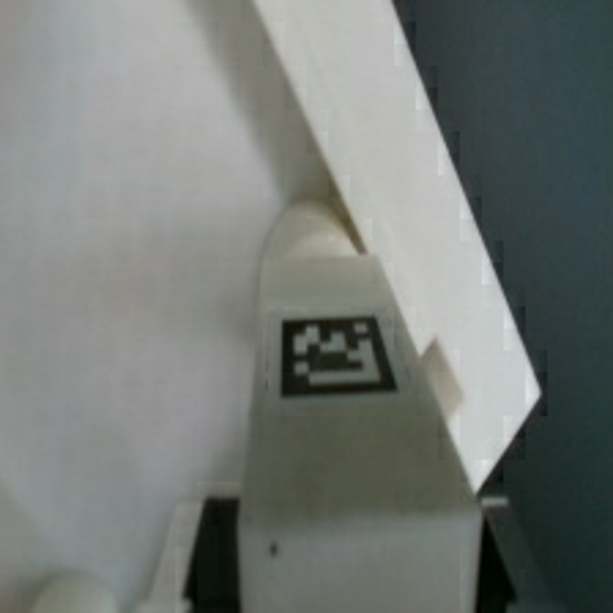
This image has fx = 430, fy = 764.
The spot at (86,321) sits 0.144 metres from the camera.
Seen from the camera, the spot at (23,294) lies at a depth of 0.139 metres.
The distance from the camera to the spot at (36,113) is 0.130 metres.
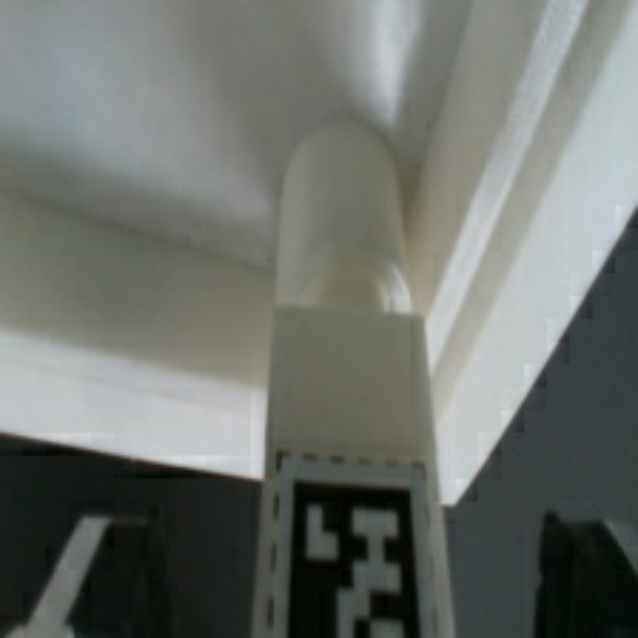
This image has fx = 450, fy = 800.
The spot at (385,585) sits 0.072 metres from the camera.
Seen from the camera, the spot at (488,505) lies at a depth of 0.209 metres.
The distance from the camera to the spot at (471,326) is 0.110 metres.
